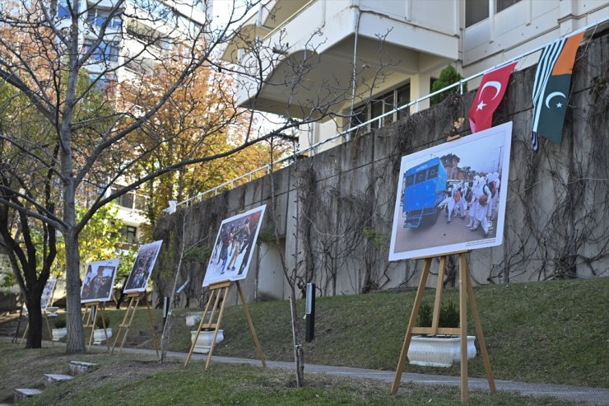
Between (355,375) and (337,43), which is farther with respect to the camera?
(337,43)

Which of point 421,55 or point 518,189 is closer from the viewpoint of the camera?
point 518,189

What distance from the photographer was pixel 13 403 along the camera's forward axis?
36.8ft

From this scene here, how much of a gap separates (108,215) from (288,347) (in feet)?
87.2

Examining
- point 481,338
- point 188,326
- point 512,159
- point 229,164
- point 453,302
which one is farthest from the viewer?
point 229,164

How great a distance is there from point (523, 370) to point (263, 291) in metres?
14.3

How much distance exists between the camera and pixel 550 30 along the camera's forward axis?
727 inches

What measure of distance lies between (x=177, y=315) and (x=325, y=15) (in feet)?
34.3

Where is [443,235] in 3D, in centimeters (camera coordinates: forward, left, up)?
(705, -139, -32)

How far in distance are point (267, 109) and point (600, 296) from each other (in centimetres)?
1734

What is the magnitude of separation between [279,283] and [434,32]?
9.08 metres

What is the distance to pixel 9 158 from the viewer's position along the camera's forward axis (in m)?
16.3

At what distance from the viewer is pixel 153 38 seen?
44.5 ft

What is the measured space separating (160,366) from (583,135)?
829cm

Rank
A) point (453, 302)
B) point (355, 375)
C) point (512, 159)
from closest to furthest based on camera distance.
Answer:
point (355, 375) → point (453, 302) → point (512, 159)

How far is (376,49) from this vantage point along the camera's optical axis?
69.5 feet

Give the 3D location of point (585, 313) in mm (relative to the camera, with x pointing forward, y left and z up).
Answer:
(9898, -3929, -1542)

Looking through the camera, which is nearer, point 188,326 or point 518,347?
point 518,347

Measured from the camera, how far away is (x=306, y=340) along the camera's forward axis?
1379 centimetres

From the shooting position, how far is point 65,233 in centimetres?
1516

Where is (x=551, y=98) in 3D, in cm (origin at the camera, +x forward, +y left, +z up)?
(1299, -454, 192)

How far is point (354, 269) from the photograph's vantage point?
18031 millimetres

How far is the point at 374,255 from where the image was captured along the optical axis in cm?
1733
